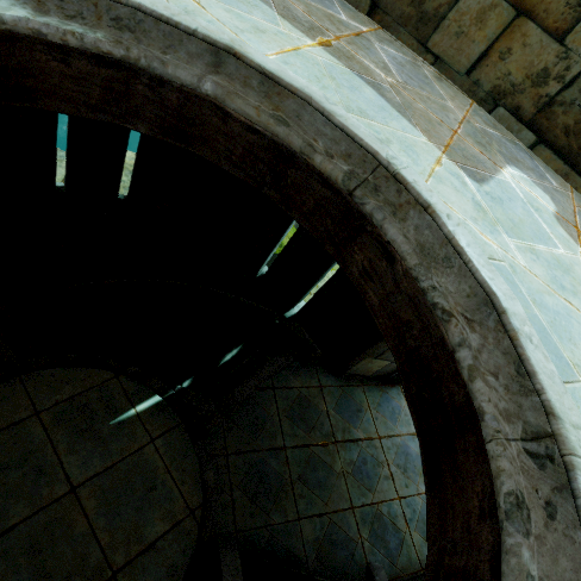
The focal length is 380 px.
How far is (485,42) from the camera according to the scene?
12.6 ft

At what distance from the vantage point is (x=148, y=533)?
14.3 ft

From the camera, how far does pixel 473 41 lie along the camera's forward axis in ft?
12.7

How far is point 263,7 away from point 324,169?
5.04 ft

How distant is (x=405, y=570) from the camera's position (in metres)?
5.64

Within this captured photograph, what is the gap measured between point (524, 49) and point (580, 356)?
315cm

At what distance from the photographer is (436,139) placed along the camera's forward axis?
2862mm

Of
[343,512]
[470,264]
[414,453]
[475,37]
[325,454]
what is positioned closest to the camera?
[470,264]

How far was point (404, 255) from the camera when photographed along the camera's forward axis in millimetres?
2086

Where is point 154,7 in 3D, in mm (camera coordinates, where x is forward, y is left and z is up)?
(1857, 687, 1410)

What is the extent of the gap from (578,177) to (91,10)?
424cm

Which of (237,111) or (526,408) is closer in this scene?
(526,408)

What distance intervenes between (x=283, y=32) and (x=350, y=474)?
5.87 metres

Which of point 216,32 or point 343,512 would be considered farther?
point 343,512

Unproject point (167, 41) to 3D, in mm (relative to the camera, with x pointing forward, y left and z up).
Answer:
(1962, 655, 1311)

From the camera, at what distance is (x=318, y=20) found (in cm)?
321

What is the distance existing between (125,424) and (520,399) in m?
4.67

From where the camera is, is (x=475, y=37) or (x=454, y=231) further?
(x=475, y=37)

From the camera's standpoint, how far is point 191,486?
4846mm

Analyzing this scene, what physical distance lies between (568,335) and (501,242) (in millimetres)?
615

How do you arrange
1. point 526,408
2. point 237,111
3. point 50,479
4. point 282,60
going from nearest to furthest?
point 526,408 → point 237,111 → point 282,60 → point 50,479

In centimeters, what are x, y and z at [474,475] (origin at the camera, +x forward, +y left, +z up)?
(166, -76, -78)

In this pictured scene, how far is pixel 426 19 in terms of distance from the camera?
12.9ft
